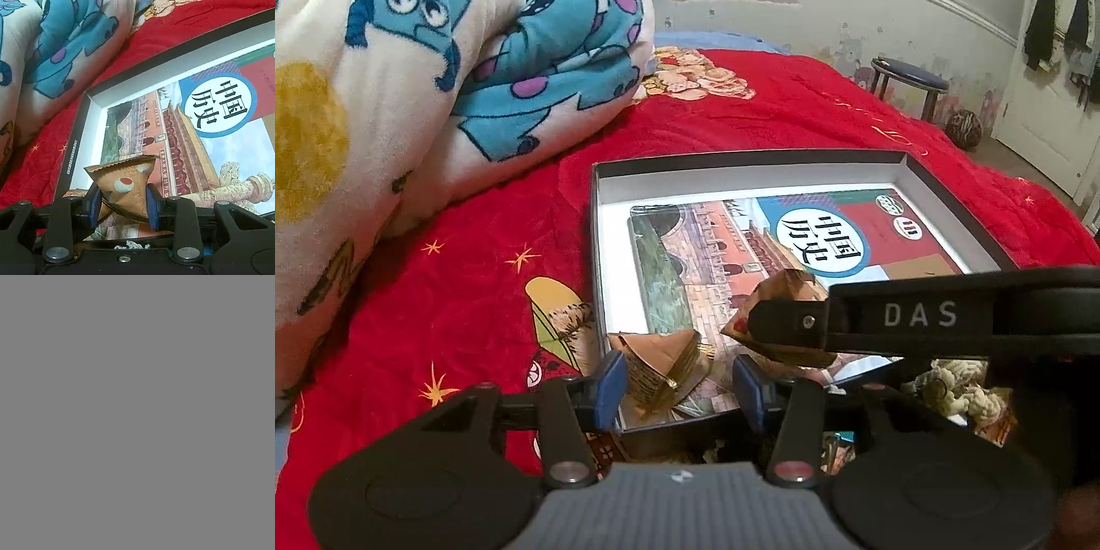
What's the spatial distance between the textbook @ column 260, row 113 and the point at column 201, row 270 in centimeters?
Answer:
16.9
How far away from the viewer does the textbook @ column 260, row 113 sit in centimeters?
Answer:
17.9
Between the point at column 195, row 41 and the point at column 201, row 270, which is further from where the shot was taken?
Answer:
point at column 195, row 41
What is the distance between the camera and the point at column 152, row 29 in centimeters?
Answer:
41.1
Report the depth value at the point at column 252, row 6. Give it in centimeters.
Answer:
27.5
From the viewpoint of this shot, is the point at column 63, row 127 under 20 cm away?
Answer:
No
